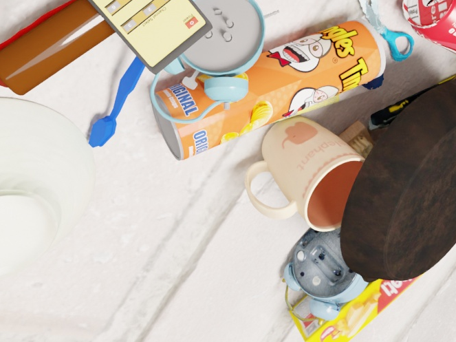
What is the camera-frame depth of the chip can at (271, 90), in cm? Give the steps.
Edges: (156, 121), (386, 53)
Real size parallel to the image plane ≈ 21.9 cm
Size in pixels = √((386 − 156)² + (121 − 53)²) = 240 px
Focal length ≈ 630 px
Depth = focal length × real size ÷ size in pixels = 630 × 21.9 ÷ 240 = 57.5 cm
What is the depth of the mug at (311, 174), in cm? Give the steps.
Edges: (249, 167), (346, 202)
Real size parallel to the image plane ≈ 10.3 cm
Size in pixels = √((346 − 249)² + (202 − 167)²) = 103 px
Depth = focal length × real size ÷ size in pixels = 630 × 10.3 ÷ 103 = 63.0 cm
